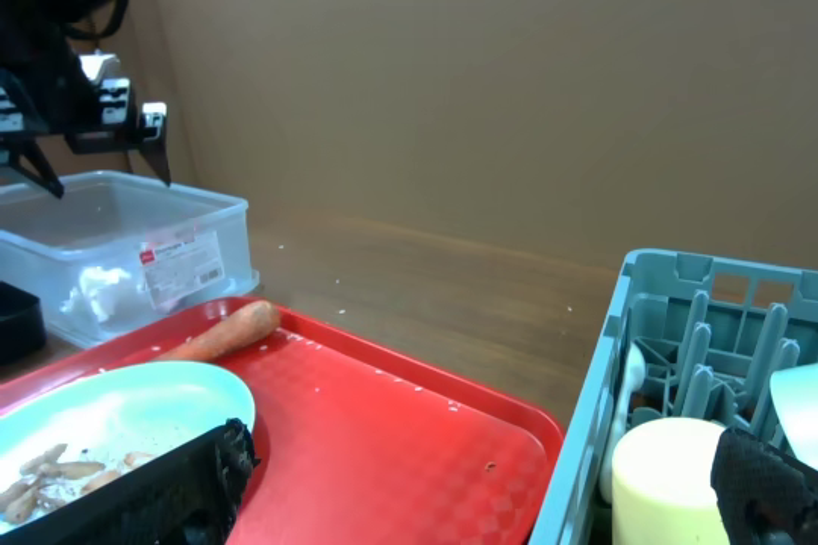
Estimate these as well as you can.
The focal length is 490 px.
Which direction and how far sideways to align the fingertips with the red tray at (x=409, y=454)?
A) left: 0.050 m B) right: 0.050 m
A
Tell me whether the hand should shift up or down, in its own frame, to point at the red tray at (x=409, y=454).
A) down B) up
A
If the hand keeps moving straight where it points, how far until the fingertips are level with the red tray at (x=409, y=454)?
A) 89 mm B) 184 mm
B
